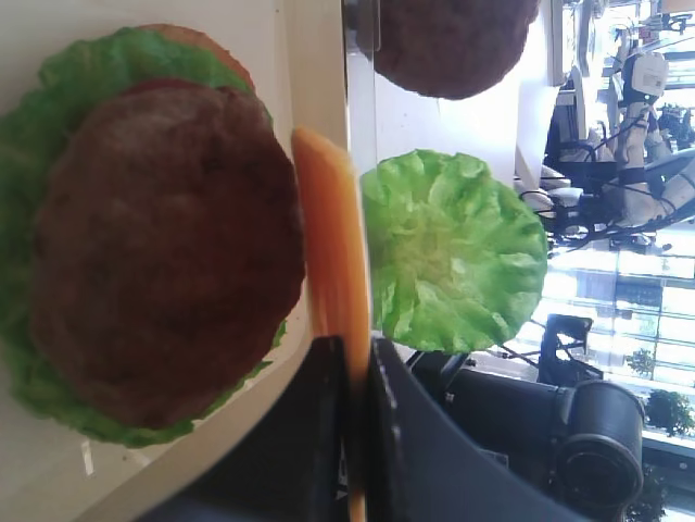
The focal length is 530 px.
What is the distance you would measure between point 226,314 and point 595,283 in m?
4.456

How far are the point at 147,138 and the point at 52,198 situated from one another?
0.93 inches

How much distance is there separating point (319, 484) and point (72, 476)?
5.28 inches

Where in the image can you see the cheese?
(331, 240)

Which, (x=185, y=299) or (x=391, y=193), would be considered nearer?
(x=185, y=299)

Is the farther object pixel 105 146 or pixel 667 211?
pixel 667 211

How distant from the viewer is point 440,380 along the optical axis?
45.3 cm

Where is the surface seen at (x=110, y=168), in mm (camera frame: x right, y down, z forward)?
(-52, -15, 116)

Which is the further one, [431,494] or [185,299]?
[185,299]

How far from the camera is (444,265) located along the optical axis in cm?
29.4

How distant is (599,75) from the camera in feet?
5.732

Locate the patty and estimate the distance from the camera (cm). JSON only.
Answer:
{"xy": [164, 250], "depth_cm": 13.1}

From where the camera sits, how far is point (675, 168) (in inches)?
49.94

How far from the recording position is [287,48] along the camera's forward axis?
0.236m

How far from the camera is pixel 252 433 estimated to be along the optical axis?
7.9 cm

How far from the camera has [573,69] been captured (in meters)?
1.468

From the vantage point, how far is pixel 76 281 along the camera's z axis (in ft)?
0.373

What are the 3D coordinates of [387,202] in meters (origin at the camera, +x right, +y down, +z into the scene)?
(0.021, -0.020, 0.295)

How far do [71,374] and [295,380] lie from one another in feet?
0.191
